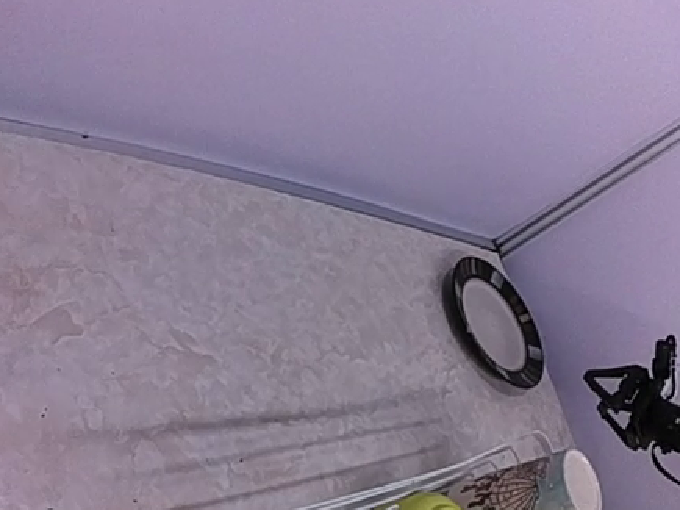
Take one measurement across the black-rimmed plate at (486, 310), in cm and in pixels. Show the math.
Actual size: about 22.2 cm
Opposite edges: (455, 265), (537, 384)
Size in the image = sqrt((537 - 455)^2 + (384 - 265)^2) = 145 px
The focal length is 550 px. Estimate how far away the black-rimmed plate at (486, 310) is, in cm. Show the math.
Distance = focal length * actual size / size in the image = 550 * 22.2 / 145 = 84.2 cm
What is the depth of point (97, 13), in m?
0.364
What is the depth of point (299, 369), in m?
0.530
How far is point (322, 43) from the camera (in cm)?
49.6
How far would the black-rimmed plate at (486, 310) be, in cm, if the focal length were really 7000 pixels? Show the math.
Distance = focal length * actual size / size in the image = 7000 * 22.2 / 145 = 1071.7 cm
